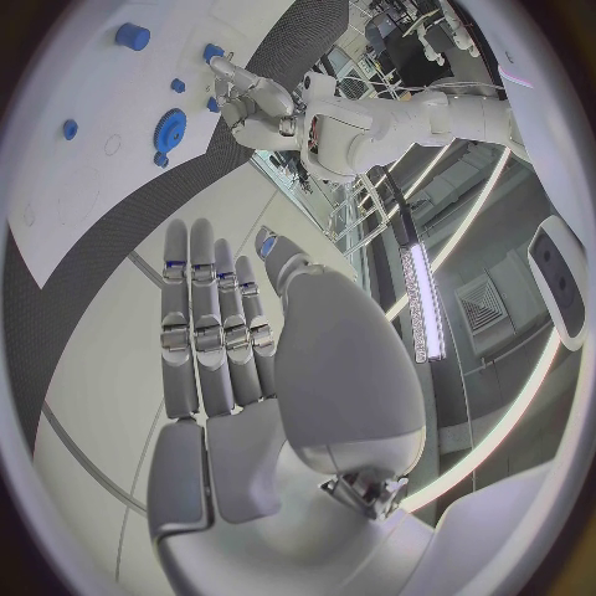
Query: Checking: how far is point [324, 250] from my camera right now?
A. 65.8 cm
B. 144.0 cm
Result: B.
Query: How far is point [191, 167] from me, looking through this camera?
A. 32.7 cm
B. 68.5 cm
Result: A.
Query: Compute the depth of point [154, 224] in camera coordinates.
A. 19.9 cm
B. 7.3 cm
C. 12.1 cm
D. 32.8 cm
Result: D.
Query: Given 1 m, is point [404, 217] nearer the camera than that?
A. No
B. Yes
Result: B.
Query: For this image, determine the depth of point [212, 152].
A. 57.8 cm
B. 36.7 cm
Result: B.
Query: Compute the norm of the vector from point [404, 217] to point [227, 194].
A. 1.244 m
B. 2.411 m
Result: A.
